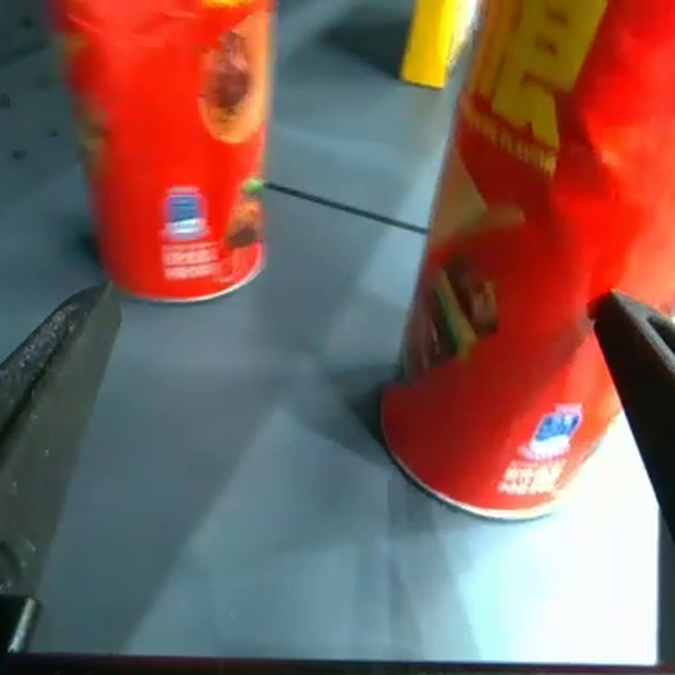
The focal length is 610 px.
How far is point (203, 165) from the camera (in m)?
0.20
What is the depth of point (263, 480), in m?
0.18
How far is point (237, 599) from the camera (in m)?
0.16
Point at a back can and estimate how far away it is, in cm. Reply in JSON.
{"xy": [167, 152], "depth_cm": 19.7}
